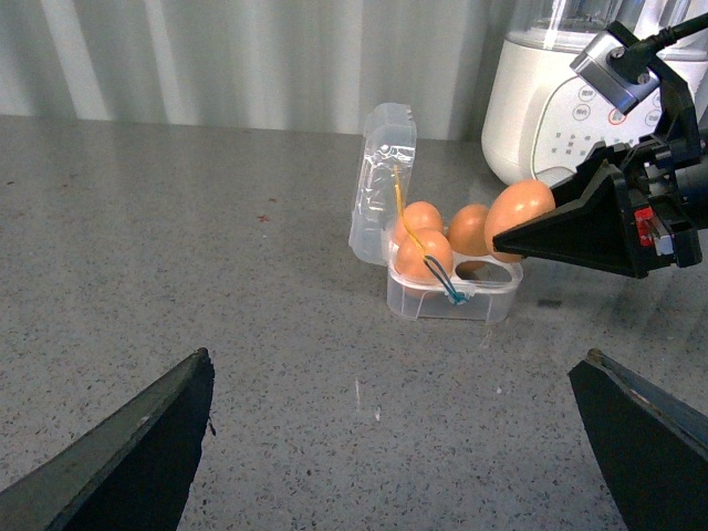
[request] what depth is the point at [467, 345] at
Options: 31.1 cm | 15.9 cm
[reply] 31.1 cm
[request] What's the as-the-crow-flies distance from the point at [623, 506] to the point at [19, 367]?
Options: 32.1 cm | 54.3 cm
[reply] 32.1 cm
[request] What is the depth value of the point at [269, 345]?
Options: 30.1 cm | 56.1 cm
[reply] 30.1 cm
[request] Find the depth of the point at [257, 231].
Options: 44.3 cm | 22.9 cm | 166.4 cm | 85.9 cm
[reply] 44.3 cm
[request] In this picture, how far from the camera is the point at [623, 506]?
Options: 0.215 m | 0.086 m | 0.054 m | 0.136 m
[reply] 0.086 m
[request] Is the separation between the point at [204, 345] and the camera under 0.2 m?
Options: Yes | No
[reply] No
